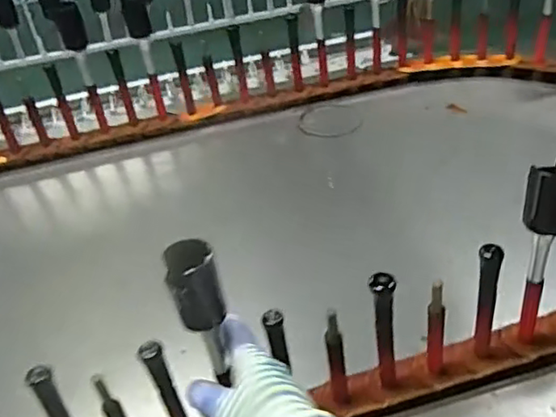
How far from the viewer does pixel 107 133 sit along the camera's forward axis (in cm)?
109.7

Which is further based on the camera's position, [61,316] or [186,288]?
[61,316]

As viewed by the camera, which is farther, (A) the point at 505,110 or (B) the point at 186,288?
(A) the point at 505,110

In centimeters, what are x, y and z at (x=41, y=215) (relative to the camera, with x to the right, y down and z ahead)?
(-41.8, 1.2, 110.4)

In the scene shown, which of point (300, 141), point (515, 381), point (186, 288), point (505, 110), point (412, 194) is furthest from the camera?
point (505, 110)

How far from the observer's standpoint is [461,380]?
2.018ft

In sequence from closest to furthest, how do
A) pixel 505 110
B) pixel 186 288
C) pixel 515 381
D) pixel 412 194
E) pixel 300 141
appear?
pixel 186 288
pixel 515 381
pixel 412 194
pixel 300 141
pixel 505 110

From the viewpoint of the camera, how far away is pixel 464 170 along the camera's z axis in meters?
0.973

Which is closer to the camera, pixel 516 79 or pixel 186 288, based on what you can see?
pixel 186 288

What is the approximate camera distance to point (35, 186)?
1.087 metres

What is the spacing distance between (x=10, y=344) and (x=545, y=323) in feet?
2.907

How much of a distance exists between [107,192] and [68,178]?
72mm

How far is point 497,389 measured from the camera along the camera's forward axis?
63.1 cm

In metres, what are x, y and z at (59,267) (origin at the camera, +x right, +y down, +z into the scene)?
(-0.393, 0.105, 1.123)

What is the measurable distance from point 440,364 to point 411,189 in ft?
1.289

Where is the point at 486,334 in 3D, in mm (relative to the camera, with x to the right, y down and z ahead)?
(211, 127, 613)

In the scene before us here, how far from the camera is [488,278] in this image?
56.7cm

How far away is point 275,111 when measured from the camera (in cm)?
112.8

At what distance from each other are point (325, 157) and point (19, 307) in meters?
0.597

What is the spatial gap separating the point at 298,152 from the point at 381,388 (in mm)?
500

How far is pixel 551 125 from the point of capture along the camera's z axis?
1.118m

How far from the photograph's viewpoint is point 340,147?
1035 millimetres

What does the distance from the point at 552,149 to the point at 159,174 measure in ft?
2.387
